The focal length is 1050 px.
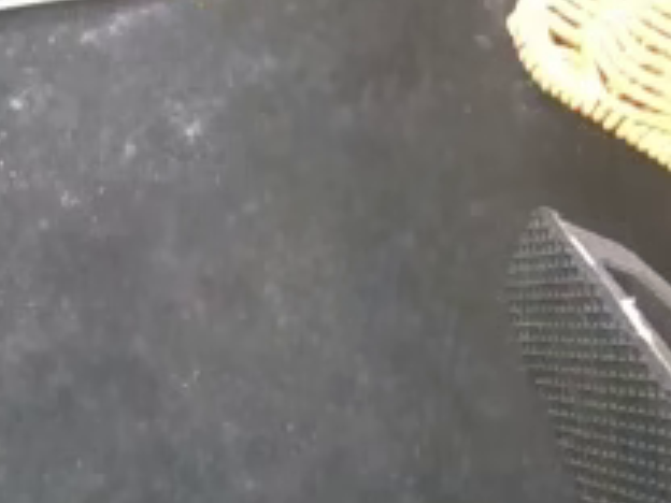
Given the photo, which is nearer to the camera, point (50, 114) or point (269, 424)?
point (269, 424)

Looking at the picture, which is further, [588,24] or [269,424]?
[588,24]

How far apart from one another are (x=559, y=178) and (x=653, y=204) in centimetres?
2.1

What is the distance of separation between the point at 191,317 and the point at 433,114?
0.266ft

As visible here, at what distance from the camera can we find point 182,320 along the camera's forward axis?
0.826ft

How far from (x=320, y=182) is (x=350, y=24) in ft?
0.17

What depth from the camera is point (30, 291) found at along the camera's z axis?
0.25m

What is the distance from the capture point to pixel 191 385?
24.3cm

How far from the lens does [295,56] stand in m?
0.29

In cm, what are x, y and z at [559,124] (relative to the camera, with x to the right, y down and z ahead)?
(5.1, -3.1, 27.9)

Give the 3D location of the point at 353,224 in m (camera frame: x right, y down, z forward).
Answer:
(0.003, -0.007, 0.265)

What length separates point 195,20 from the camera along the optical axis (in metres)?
0.30

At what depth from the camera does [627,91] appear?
10.45 inches

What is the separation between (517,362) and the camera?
249 mm

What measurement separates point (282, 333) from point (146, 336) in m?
0.03

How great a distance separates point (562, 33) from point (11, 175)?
14.1 cm

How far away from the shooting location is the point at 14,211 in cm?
26.5

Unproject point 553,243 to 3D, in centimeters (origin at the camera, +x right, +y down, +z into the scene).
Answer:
(2.3, -0.1, 12.9)

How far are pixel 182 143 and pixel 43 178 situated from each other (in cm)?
3.8

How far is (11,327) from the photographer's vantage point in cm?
24.9
